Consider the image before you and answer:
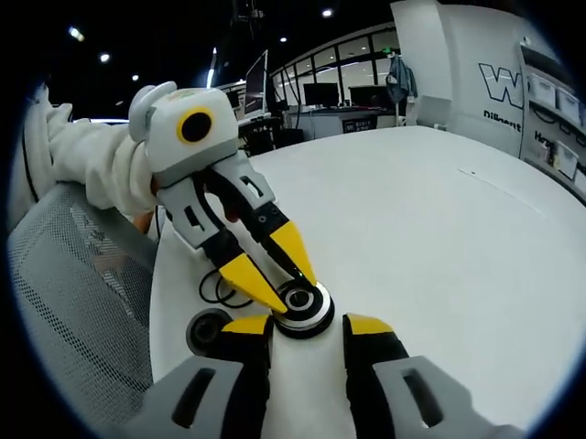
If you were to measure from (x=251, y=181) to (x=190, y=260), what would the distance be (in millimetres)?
134

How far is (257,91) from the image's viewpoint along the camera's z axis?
557 mm

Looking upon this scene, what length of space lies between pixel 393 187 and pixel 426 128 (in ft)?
2.652

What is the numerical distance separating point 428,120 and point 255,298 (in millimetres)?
2426

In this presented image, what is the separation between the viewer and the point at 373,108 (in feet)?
6.389

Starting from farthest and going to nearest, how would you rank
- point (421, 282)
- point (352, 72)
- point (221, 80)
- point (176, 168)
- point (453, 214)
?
point (221, 80) → point (352, 72) → point (453, 214) → point (421, 282) → point (176, 168)

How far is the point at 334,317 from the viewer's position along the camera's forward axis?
13.0 cm

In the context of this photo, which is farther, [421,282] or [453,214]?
[453,214]

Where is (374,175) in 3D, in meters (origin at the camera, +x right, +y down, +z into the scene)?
(0.131, -0.089, 0.323)

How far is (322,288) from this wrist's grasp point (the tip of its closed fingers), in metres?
0.021

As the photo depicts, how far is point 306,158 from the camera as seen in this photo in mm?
456

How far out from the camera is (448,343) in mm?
88

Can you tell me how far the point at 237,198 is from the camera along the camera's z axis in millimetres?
148

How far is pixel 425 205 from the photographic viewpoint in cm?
22.6

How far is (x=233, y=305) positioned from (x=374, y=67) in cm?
386.1

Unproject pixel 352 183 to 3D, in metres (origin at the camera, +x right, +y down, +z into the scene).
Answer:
(0.082, -0.068, 0.307)

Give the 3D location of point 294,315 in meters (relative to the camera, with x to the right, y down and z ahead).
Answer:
(-0.005, 0.060, 0.117)

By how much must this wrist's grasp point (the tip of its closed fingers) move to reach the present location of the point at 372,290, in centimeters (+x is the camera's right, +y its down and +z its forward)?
(5.3, -0.9, 1.8)

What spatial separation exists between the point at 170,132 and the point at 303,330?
0.492ft

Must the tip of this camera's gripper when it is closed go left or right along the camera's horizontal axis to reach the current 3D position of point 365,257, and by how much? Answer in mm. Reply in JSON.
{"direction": "right", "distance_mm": 56}

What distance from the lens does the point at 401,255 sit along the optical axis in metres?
0.167

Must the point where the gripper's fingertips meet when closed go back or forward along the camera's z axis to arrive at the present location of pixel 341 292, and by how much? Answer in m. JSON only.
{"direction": "forward", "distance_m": 0.022}

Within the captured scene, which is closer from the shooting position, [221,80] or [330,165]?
[330,165]

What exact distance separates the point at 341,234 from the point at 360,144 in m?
0.414

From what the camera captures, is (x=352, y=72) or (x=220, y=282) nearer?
(x=220, y=282)

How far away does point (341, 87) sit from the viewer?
318.5 cm

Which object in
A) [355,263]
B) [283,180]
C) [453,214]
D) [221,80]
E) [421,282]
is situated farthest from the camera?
[221,80]
